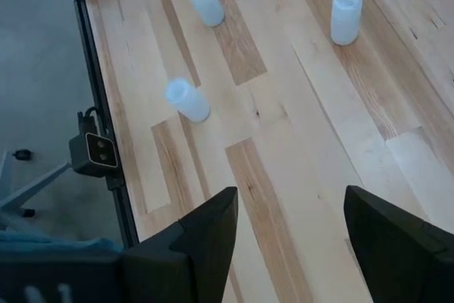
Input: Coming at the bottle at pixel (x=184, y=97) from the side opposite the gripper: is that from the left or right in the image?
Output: left
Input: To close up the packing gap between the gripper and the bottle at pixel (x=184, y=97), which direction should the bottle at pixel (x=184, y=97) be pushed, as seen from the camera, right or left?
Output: right
